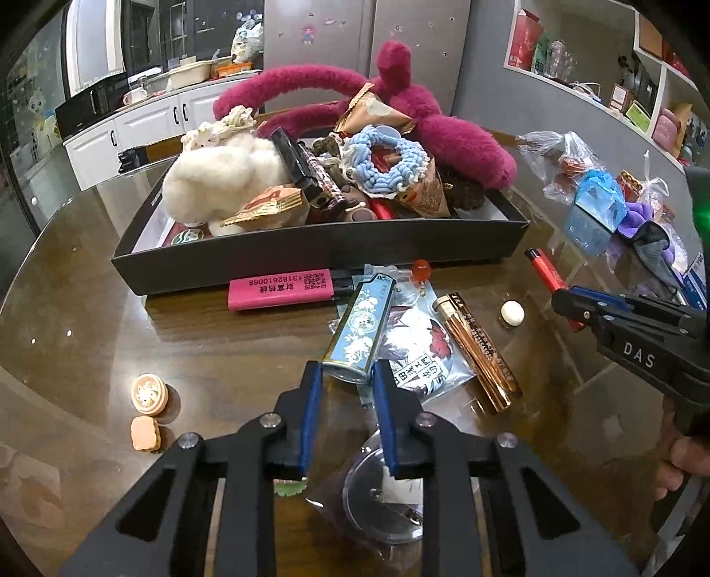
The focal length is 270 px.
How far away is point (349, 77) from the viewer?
0.607 ft

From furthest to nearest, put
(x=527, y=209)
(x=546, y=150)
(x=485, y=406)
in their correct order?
(x=546, y=150) → (x=527, y=209) → (x=485, y=406)

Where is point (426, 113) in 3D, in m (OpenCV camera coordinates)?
(0.065, -0.152, 0.182)

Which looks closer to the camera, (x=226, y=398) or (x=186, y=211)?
(x=226, y=398)

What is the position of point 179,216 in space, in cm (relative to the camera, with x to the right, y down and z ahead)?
(-12.5, -6.0, 16.9)

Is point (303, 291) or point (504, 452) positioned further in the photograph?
point (303, 291)

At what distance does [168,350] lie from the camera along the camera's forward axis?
0.142 m

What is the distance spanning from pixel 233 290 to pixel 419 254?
0.127 meters

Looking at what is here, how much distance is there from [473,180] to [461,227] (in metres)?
0.062

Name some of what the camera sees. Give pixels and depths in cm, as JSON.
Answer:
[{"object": "bagged round badge", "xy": [382, 497], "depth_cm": 9.7}, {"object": "blue floral lighter", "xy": [362, 326], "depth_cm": 13.9}, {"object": "copper-coloured lighter", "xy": [477, 351], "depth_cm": 14.2}, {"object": "pink lighter", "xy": [280, 290], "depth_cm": 16.3}, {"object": "black tray", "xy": [311, 249], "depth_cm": 16.3}]

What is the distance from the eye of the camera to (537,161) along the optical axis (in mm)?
464

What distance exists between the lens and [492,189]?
0.215 m

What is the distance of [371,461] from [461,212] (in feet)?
0.726

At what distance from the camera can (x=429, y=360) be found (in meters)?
0.139

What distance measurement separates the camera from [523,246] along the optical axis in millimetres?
235

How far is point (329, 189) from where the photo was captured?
0.165m

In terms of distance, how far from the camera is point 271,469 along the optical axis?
0.211 ft

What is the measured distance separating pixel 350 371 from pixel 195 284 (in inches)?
4.68
